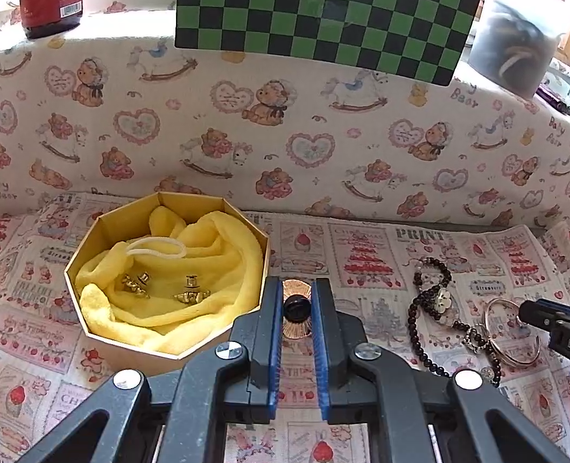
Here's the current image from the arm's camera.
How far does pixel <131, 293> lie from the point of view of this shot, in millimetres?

~191 millimeters.

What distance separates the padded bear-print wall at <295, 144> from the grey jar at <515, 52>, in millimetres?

~219 millimeters.

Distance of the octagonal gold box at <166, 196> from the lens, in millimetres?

~226 millimeters.

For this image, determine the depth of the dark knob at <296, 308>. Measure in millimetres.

~114 millimeters.

